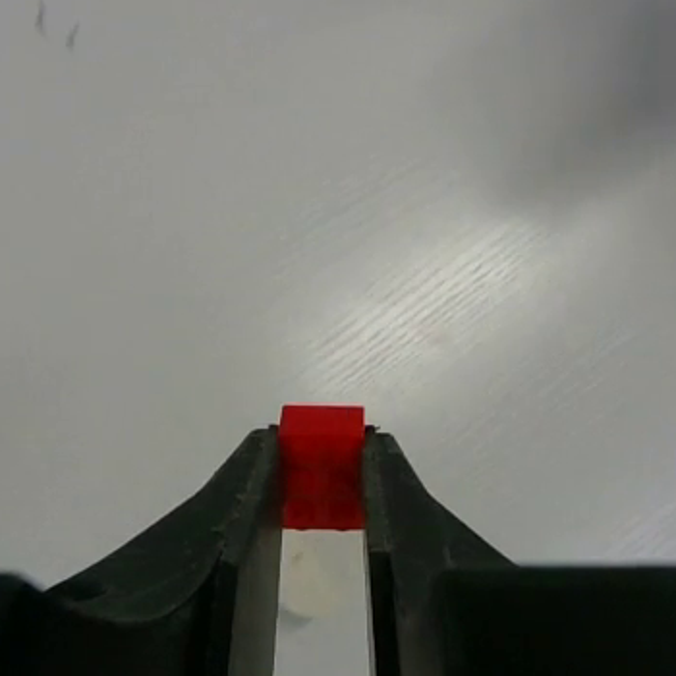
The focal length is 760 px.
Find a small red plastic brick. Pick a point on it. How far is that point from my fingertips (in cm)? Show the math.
Where the fingertips would meet: at (322, 450), depth ~ 14.9 cm
Small red plastic brick: at (321, 437), depth ~ 14.0 cm
Forward = object depth - fingertip depth = 14.0 - 14.9 = -0.9 cm
Right of the fingertips ~ 0.0 cm
Down from the fingertips ~ -0.4 cm
Distance = sqrt(forward**2 + right**2 + down**2) = sqrt((-0.9)**2 + 0.0**2 + (-0.4)**2) = 1.0 cm
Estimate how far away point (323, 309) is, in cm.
35.4
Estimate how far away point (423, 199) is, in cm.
36.9
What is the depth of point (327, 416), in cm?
14.7
